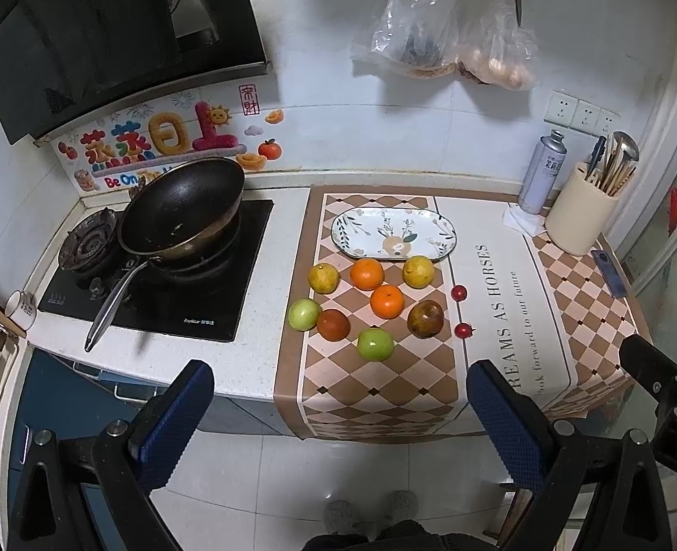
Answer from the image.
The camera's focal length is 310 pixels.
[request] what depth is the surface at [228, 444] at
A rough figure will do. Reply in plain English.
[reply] Its depth is about 43 inches.
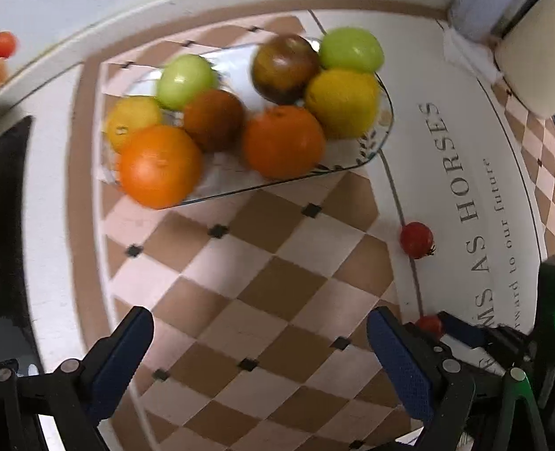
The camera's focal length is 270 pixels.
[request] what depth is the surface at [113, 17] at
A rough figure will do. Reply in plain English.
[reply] Its depth is about 9 inches.
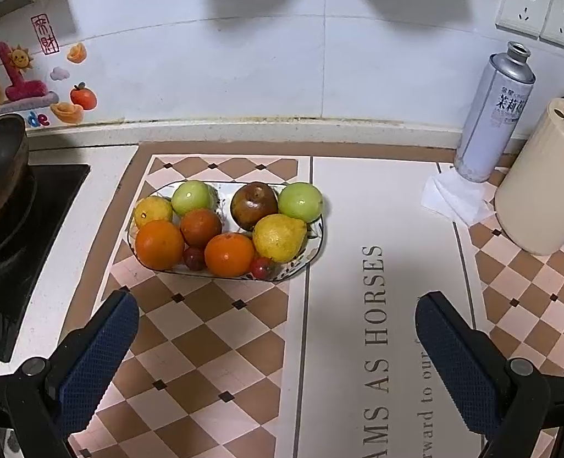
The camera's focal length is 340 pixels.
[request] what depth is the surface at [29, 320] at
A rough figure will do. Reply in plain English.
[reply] Its depth is about 16 inches.
